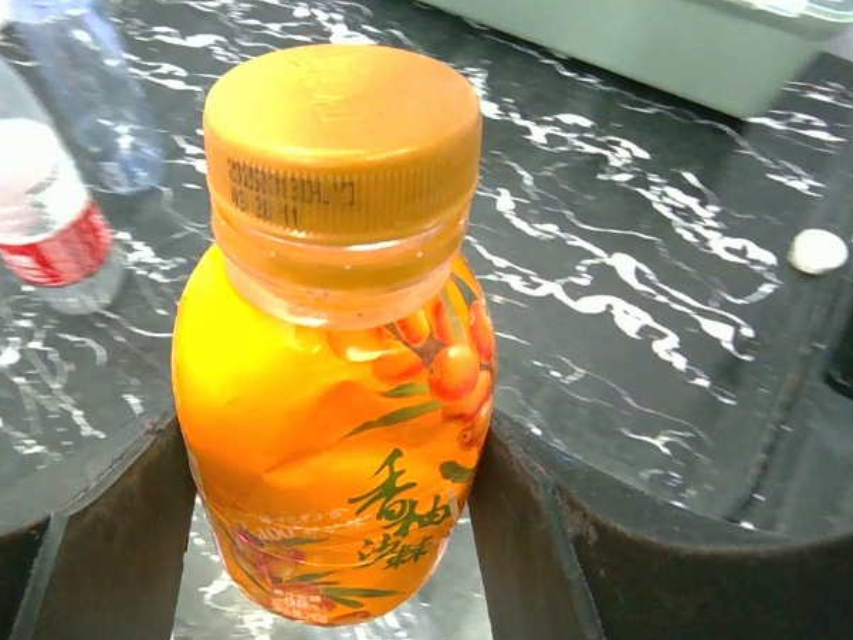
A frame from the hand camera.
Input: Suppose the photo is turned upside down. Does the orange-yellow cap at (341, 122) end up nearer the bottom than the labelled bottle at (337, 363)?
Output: yes
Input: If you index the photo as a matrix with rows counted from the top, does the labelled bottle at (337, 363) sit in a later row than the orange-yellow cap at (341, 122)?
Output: yes
